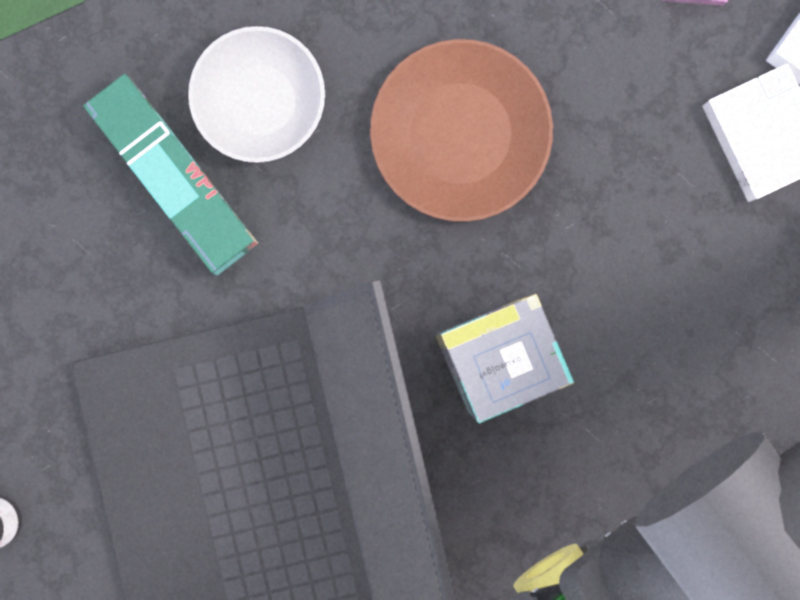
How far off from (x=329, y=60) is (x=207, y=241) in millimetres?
197

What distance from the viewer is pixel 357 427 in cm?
118.1

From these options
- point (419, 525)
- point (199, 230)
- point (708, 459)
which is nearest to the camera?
point (708, 459)

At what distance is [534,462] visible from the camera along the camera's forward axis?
4.144 feet

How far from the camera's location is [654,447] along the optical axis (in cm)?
126.3

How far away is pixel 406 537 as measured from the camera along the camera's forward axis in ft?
3.680

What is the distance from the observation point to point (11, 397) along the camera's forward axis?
4.151ft

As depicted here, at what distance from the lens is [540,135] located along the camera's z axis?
49.28 inches

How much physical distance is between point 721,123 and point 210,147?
0.447 m

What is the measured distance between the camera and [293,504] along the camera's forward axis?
1251 millimetres

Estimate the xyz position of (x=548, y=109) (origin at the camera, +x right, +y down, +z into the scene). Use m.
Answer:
(0.129, -0.165, 1.247)

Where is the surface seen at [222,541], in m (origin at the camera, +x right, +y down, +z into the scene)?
(-0.154, 0.210, 1.249)

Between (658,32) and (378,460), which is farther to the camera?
(658,32)

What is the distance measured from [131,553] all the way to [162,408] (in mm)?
129

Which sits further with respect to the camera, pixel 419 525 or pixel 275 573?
pixel 275 573

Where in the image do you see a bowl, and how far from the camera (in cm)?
(256, 94), 126.8 cm

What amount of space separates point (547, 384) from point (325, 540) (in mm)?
289

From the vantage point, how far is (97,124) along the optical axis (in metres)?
1.234
